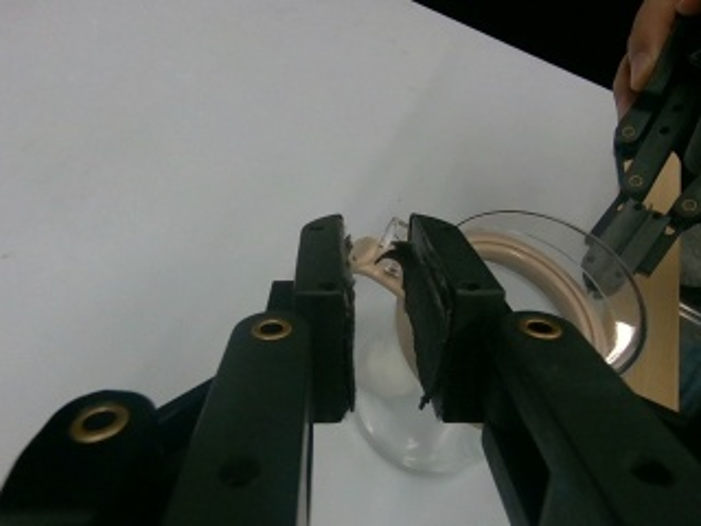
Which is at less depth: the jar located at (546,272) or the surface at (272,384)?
the surface at (272,384)
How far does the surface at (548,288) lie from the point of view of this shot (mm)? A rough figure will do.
approximately 202 millimeters
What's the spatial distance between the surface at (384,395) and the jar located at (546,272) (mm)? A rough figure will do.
approximately 102 millimeters
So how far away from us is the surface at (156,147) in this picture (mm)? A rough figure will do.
approximately 309 millimeters
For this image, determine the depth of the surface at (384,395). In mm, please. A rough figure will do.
approximately 246 millimeters
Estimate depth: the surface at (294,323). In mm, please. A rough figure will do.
approximately 77 millimeters
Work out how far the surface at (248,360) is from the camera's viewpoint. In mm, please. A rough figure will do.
approximately 68 millimeters
